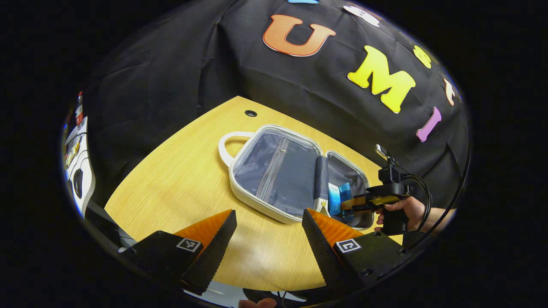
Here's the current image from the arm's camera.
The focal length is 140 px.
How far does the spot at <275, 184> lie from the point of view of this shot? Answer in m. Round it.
The spot at <275, 184> sits about 0.30 m away.
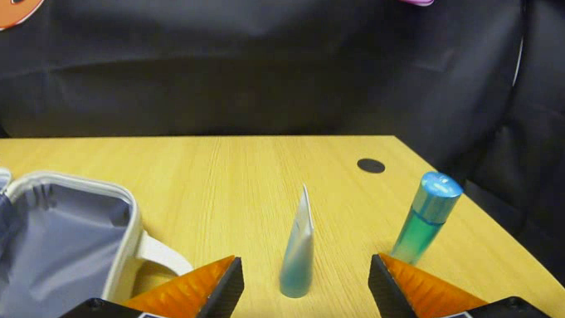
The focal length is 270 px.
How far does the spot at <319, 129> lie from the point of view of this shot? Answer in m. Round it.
The spot at <319, 129> sits about 0.56 m away.
